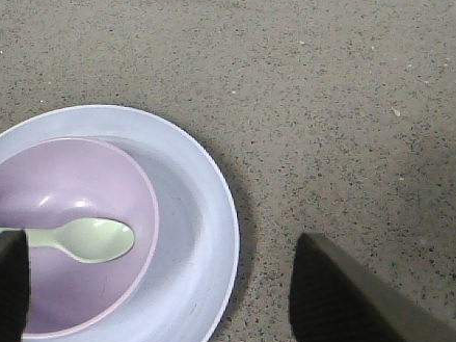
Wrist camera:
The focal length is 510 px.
Forward distance along the gripper's axis, fingertips to the lilac bowl, in cm? Just the number.
Answer: 24.4
Forward distance along the gripper's axis, fingertips to the spoon, in cm? Just the number.
Answer: 20.9
How far should the hand move laterally to line up with the lilac bowl, in cm?
Answer: left 7.2
How far across, left or right, is the spoon from the jaws, in cm?
Answer: left 5.1
